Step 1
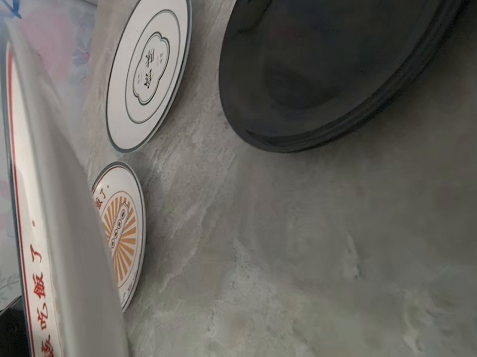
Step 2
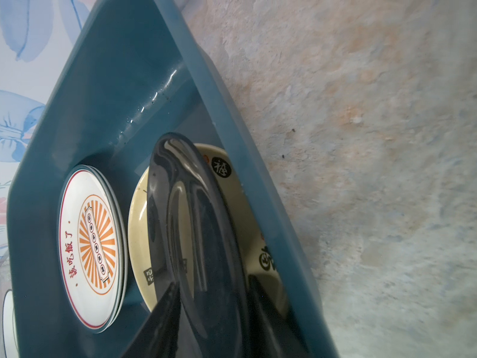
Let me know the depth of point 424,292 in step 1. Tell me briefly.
188 millimetres, roughly.
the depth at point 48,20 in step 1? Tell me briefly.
It's roughly 611 millimetres from the lens.
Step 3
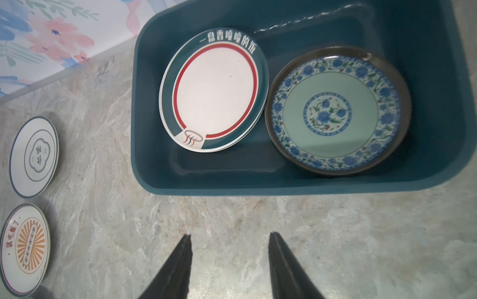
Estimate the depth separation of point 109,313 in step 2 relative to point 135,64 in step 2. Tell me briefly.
About 47 millimetres further away.
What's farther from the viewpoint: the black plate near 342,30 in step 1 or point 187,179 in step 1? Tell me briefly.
I'd go with point 187,179 in step 1.
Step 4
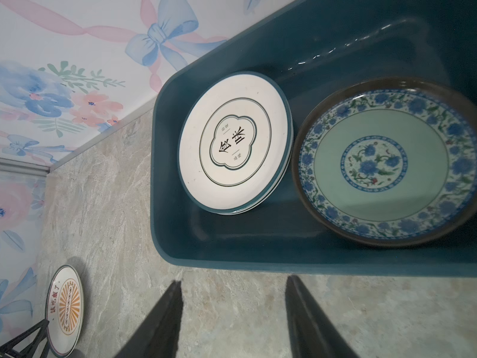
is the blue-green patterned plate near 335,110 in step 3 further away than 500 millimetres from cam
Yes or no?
no
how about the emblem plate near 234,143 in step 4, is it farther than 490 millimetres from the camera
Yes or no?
no
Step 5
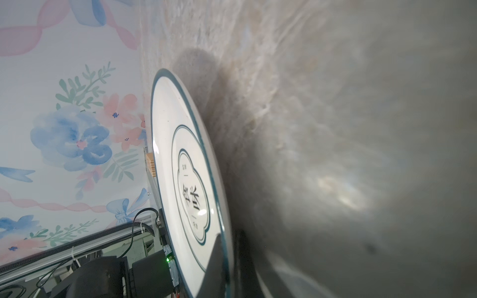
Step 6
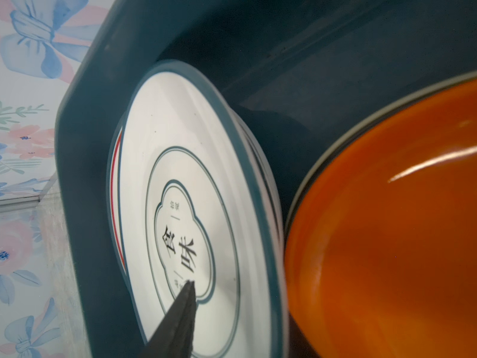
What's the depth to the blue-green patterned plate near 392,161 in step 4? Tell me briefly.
Maybe 198 millimetres.
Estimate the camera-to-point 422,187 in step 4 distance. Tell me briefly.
Looks like 183 millimetres.
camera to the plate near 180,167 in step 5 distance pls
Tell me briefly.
156 millimetres or so.
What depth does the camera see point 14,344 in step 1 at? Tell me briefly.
That's 189 millimetres.
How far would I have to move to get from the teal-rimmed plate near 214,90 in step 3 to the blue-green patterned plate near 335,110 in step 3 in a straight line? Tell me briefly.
Best guess: 170 millimetres.
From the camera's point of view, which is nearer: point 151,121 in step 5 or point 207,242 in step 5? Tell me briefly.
The nearer one is point 207,242 in step 5.
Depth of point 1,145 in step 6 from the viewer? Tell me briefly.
It's 335 millimetres away.
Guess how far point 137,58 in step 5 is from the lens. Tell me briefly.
379 millimetres from the camera.
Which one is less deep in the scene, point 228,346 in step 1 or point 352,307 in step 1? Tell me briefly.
The nearer one is point 352,307 in step 1.
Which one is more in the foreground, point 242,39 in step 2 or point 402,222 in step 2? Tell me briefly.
I'd say point 402,222 in step 2.
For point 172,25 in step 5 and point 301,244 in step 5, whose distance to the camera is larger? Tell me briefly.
Point 172,25 in step 5 is further.
